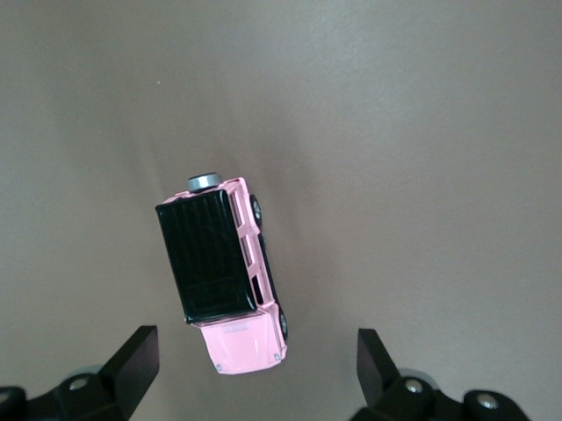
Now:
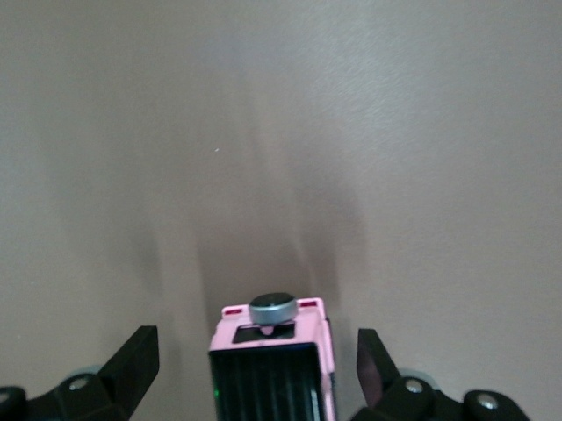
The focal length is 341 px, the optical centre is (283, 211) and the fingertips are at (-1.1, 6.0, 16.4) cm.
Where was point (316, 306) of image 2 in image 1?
[238, 182]
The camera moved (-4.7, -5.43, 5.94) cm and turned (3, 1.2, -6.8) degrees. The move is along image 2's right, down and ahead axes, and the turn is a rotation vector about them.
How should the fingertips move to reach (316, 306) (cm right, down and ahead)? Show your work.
Match in image 1: (238, 182)
Lens distortion: small
Without the rotation = (238, 182) rotated by (-3, -1.2, 6.8) degrees = (234, 194)
Disparity in y = 194 - 306 = -112 px
Pixels from centre = 194 - 211 = -17 px
Depth = (focal length * move down - pixels from centre * move ahead) / disparity = (341 * (-5.43) - (-17) * 5.94) / (-112) = (-1851.63 - (-100.98)) / (-112) = -1750.65 / (-112) = 15.6 cm
Right of the camera = (x - centre x) * depth / focal length = (316 - 283) * 15.6 / 341 = 1.5 cm
Down from the camera = (y - centre y) * depth / focal length = (306 - 211) * 15.6 / 341 = 4.3 cm
From the fingertips = (right, down, depth) - fingertips = (1.5, 4.3, 15.6) - (-1.1, 6.0, 16.4) = (2.6, -1.7, -0.8) cm
Would closing now pinch that exact spot? maybe
